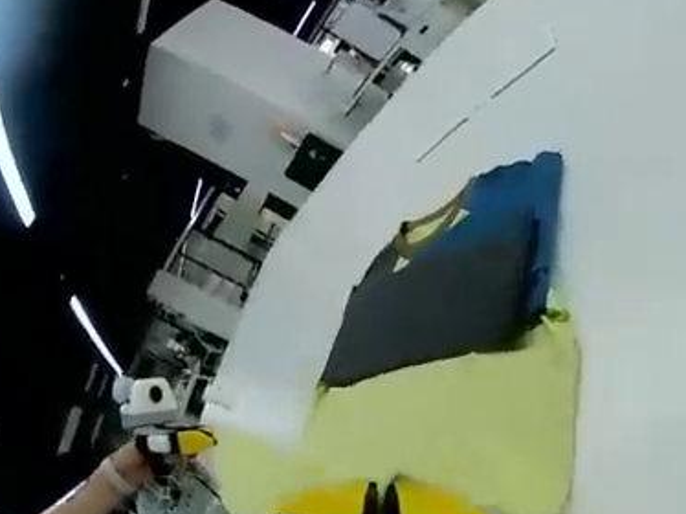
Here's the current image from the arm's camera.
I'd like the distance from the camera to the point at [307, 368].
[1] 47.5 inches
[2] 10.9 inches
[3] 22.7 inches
3

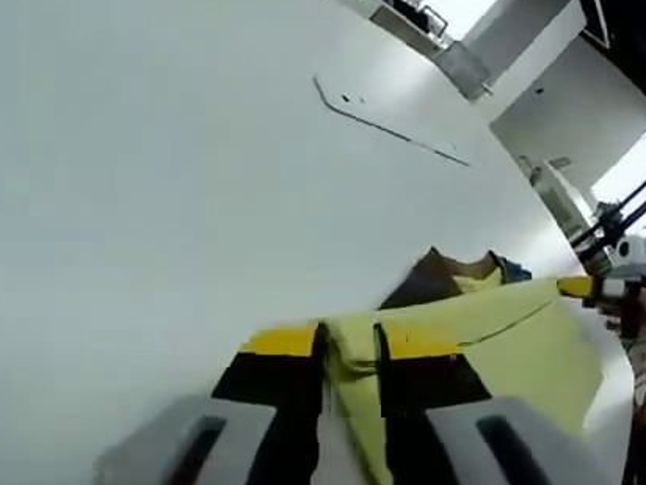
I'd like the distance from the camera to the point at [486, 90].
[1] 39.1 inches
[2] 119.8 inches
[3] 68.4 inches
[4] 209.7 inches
2

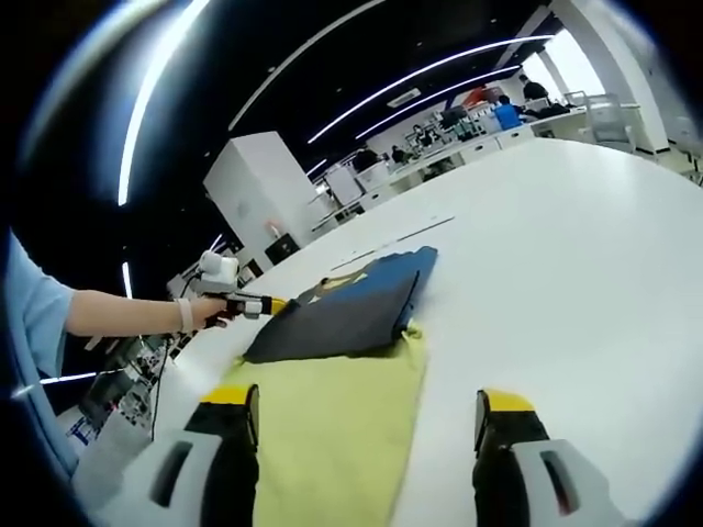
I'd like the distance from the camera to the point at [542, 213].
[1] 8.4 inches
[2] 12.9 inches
1

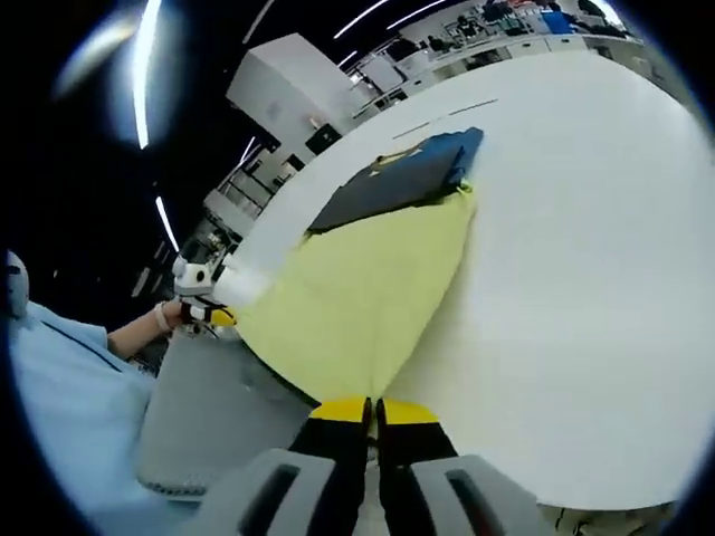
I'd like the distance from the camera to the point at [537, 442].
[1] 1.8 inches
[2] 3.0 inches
2

